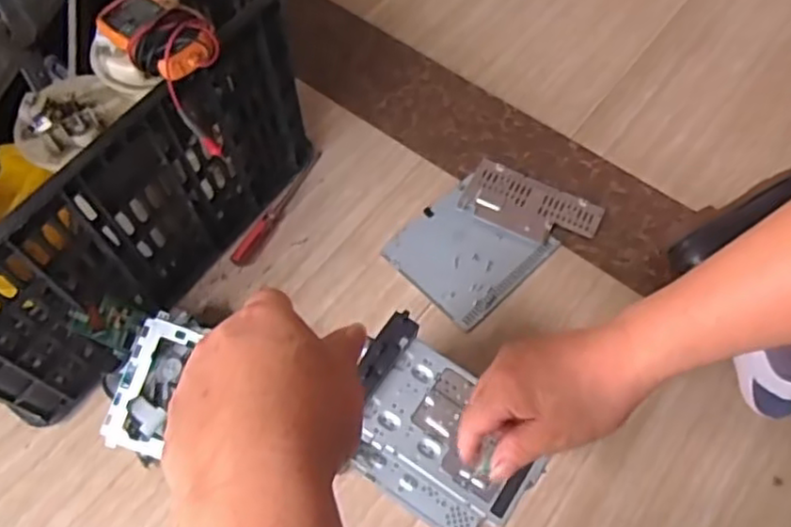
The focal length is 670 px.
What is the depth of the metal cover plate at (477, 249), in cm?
86.3
